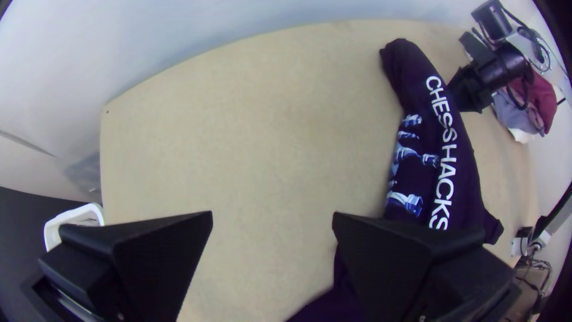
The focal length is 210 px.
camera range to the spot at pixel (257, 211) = 29.3 cm.
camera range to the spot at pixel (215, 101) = 33.8 cm.
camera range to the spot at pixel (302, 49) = 34.8 cm.
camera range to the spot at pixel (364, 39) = 34.5 cm.
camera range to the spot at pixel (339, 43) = 34.6 cm.
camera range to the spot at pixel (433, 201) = 20.6 cm.
